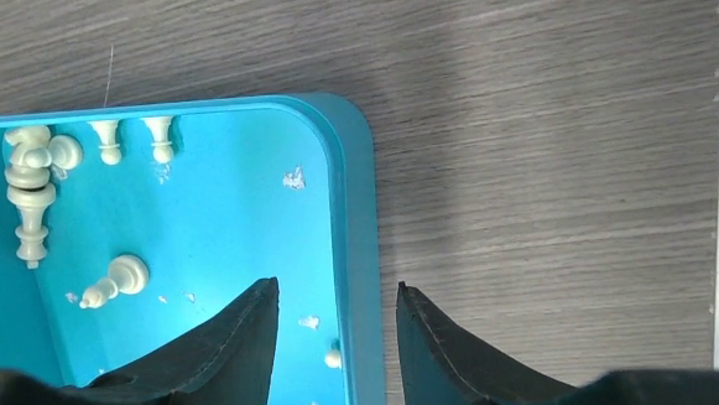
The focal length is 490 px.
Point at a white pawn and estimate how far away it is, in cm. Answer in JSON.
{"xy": [126, 278], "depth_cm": 23.1}
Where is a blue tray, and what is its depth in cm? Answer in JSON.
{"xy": [225, 216], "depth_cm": 22.0}
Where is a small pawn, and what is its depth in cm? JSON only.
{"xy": [113, 159], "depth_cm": 21.3}
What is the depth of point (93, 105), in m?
0.220
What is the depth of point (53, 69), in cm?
21.8
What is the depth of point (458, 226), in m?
0.200
